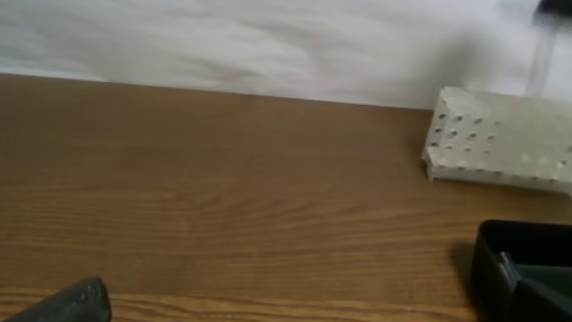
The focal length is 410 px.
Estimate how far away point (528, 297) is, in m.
0.089
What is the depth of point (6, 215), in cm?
35.4
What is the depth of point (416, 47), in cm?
60.3
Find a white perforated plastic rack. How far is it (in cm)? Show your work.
Position in the image: (518, 140)
Edges: (518, 96), (518, 186)
Size in pixels = 186 - 96 = 90 px
Actual size ≈ 10.6 cm
Depth = focal length · actual size / size in pixels = 410 · 10.6 / 90 = 48.3 cm
